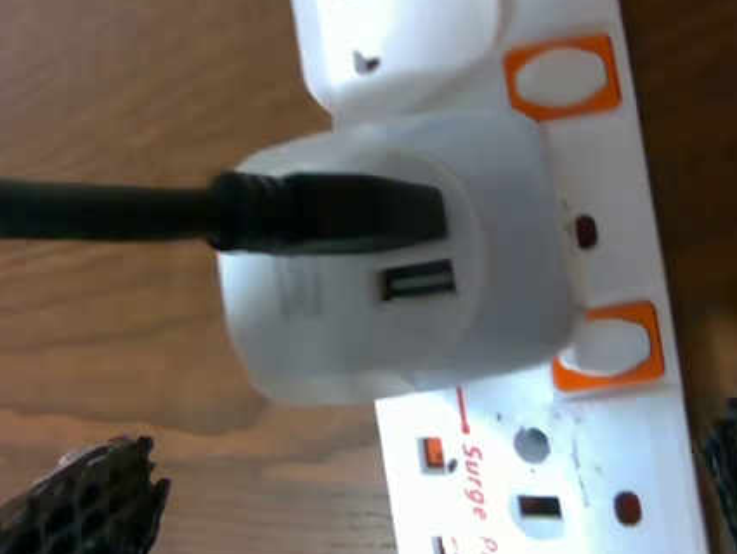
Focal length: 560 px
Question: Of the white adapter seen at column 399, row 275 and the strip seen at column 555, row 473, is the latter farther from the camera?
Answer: yep

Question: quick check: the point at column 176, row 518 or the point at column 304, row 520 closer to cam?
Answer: the point at column 304, row 520

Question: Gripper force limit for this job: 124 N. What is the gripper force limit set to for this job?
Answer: The gripper force limit is set to 124 N.

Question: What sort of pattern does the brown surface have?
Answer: Wood grain

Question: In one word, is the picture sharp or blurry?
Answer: Blurry

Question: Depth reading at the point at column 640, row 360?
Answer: 10.7 centimetres

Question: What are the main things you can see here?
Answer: Power strip, white plugs, black cable, wooden surface

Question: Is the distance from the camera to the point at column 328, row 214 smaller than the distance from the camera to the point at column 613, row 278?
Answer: yep

